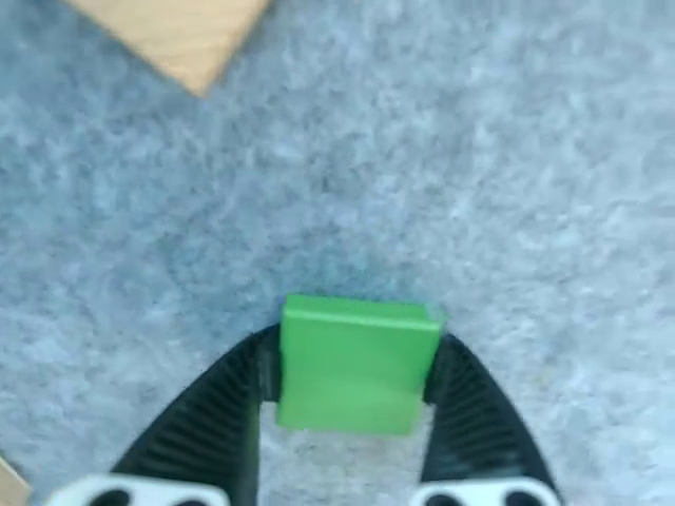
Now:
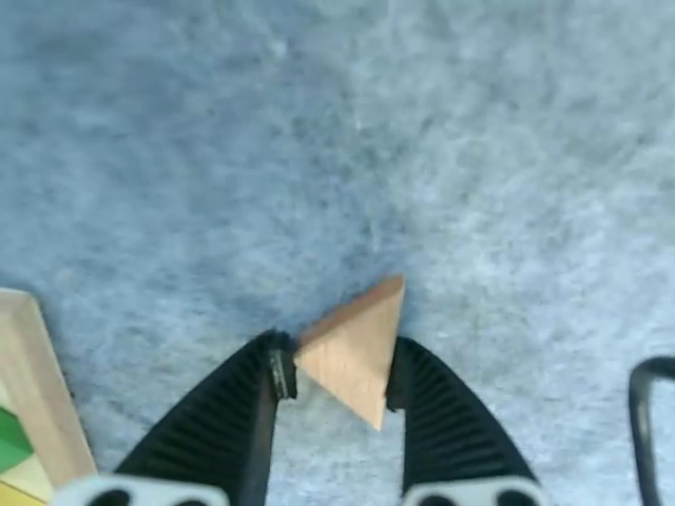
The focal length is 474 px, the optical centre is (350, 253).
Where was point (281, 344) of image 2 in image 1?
on the gripper
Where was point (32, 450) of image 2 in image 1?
out of view
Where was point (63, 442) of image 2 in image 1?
out of view
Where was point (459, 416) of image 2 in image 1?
on the gripper
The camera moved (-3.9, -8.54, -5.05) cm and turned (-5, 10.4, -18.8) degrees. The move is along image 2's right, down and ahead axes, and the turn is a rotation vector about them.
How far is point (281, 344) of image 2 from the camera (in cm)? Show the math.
Match in image 1: it moves with the camera, so can't triangulate
Estimated depth ≈ 10.7 cm
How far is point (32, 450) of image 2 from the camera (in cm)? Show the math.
Match in image 1: out of view, so can't triangulate
Estimated depth ≈ 13.8 cm
